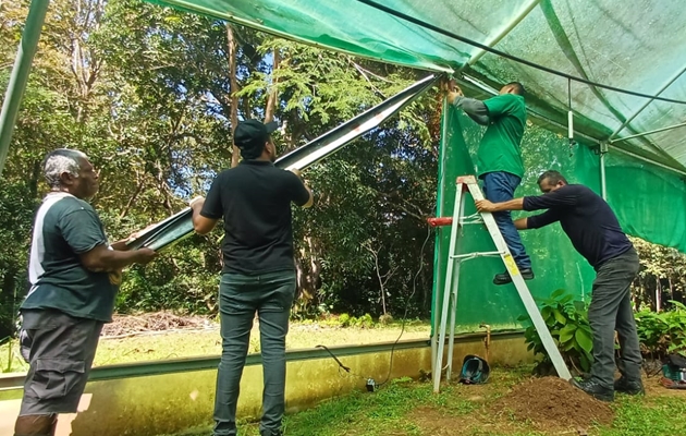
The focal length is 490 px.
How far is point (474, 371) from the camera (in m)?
3.07
